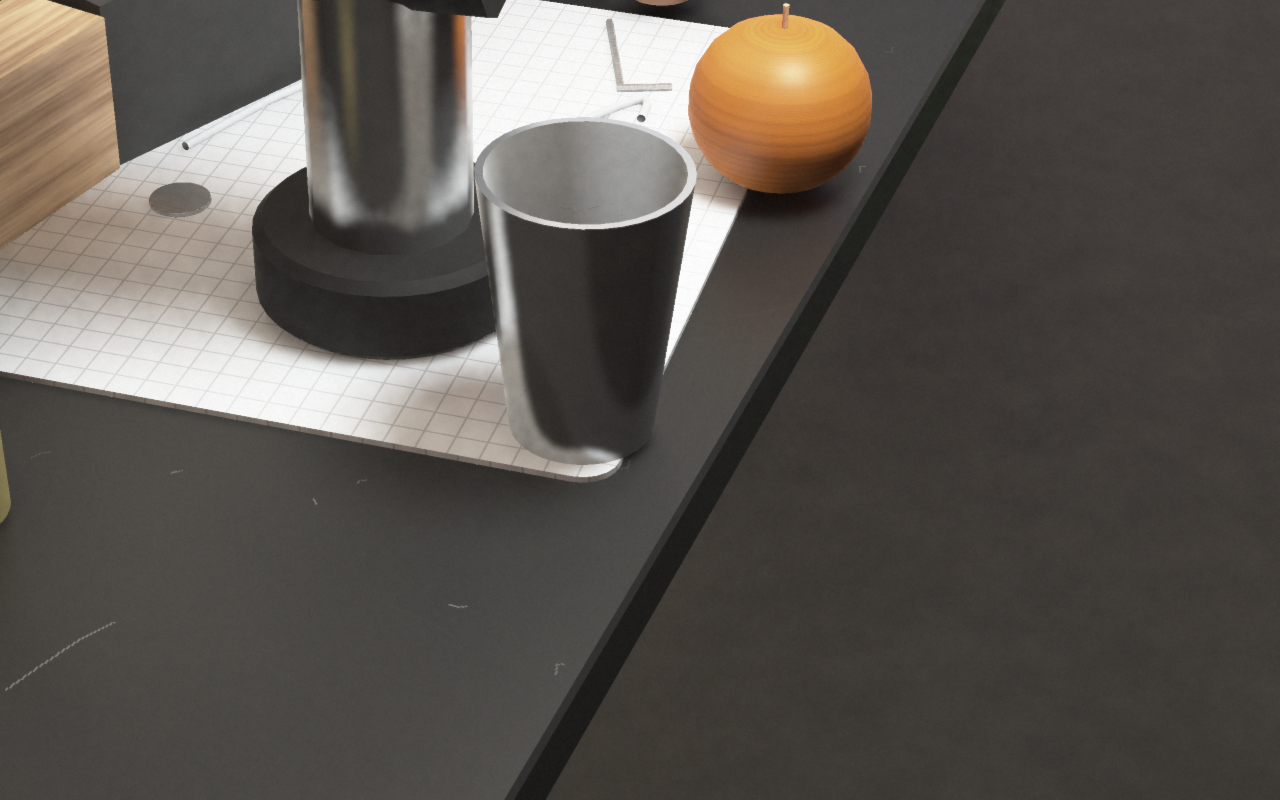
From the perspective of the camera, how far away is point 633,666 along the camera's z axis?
2.059 metres

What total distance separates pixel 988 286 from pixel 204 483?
1.724 m

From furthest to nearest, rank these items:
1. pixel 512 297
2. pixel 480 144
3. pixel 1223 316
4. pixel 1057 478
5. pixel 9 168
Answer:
pixel 1223 316
pixel 1057 478
pixel 480 144
pixel 9 168
pixel 512 297

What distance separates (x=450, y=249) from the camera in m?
0.961

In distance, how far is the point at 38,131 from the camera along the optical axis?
1016 mm

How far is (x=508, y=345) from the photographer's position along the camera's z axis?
0.891 m

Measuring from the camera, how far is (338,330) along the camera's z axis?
0.952 m

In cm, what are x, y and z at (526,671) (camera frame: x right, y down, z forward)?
(-3.7, 8.8, 82.2)

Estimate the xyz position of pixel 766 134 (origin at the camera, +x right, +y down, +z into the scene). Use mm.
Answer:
(51, -107, 1026)

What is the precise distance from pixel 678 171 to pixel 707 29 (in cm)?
32.2

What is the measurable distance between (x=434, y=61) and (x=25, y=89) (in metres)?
0.188

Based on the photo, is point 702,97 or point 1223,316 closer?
point 702,97

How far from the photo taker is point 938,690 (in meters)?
2.045

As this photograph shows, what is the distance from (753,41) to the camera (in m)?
1.034

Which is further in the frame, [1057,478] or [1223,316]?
[1223,316]

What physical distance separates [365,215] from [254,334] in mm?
68

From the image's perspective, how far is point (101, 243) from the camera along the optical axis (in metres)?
1.024

